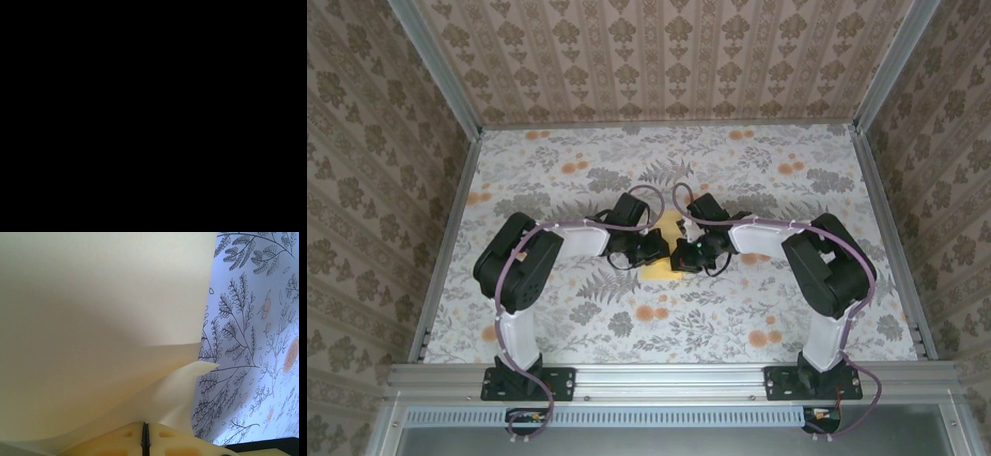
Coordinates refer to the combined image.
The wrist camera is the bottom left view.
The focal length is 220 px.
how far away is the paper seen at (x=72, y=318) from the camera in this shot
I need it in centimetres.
6.0 cm.

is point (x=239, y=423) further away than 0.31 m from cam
No.

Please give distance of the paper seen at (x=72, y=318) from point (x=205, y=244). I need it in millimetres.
62 mm.

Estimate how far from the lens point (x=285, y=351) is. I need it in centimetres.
20.7 cm.

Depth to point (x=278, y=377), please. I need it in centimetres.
21.5 cm.

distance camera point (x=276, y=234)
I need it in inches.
5.1 in.

